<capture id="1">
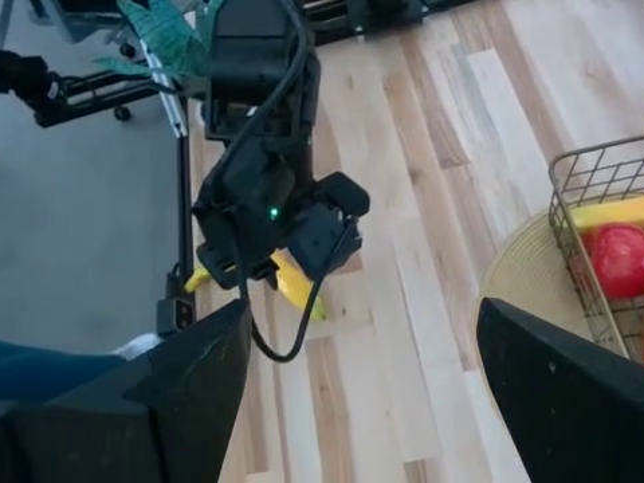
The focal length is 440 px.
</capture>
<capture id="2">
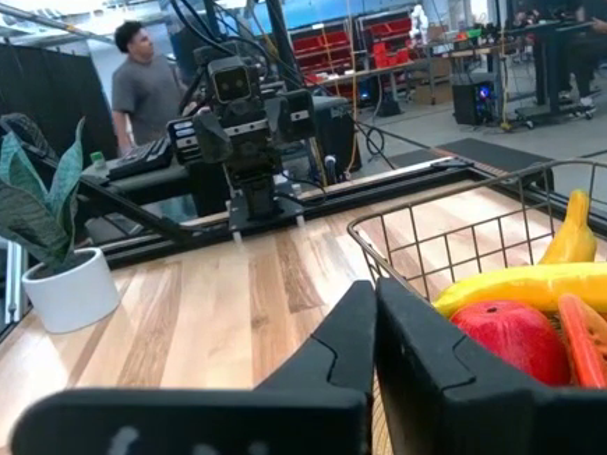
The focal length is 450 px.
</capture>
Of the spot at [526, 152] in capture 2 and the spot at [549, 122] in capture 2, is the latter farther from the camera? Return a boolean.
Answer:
true
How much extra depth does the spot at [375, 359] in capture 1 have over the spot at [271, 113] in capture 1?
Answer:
around 20cm
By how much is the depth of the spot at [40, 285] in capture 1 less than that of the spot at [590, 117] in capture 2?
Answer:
279cm
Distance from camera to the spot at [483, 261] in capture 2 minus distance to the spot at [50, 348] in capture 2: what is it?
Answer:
around -8cm
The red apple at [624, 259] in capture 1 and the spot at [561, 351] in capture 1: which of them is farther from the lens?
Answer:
the red apple at [624, 259] in capture 1
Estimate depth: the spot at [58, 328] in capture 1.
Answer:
around 163cm
